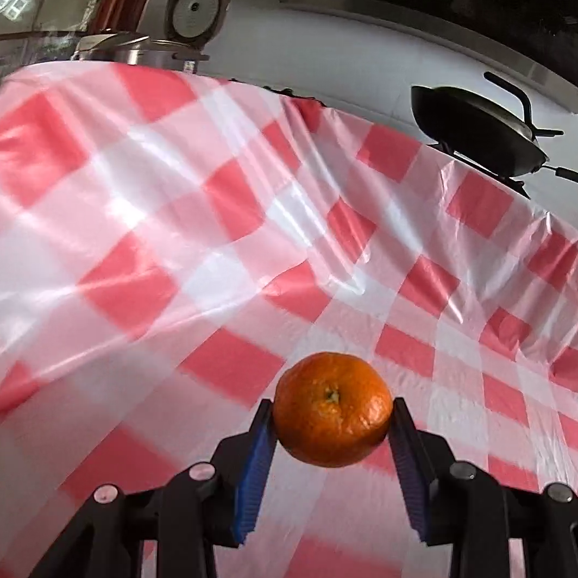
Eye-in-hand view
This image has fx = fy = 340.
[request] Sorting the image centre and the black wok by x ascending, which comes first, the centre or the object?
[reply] the centre
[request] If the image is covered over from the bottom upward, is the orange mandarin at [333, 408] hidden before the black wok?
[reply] yes
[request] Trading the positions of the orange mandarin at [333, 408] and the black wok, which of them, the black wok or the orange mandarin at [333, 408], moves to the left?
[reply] the black wok
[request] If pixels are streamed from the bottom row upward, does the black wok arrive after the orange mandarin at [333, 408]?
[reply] yes
